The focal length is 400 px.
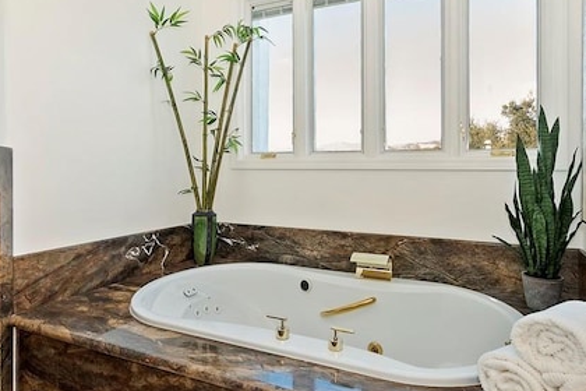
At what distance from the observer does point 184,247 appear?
265 centimetres

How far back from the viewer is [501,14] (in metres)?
2.03

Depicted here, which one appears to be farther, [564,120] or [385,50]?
[385,50]

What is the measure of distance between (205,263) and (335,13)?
1.73 metres

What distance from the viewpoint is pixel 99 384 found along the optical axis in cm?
143

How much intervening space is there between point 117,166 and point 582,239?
92.2 inches

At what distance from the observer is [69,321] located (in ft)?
5.25

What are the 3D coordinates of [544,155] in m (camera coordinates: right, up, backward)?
(1.04, 0.16, -1.61)

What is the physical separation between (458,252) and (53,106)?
2.07 m

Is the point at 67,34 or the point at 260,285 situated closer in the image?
the point at 67,34

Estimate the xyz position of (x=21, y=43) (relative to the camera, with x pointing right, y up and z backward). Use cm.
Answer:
(-114, 64, -172)

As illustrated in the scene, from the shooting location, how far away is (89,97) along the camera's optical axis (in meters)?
2.03

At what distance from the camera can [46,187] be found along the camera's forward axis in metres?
1.84

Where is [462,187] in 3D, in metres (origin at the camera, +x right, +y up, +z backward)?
(0.88, 0.04, -2.04)

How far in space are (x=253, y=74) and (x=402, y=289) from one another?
5.55ft

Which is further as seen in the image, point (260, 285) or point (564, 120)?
point (260, 285)

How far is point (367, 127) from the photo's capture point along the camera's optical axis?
90.8 inches

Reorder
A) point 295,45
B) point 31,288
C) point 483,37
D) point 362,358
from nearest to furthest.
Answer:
point 362,358
point 31,288
point 483,37
point 295,45

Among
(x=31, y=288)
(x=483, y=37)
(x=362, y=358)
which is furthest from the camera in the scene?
(x=483, y=37)

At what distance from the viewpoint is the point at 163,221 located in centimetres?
253

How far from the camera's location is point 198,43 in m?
2.73

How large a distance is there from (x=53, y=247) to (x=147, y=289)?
1.51 ft

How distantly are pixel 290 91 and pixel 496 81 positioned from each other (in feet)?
3.99
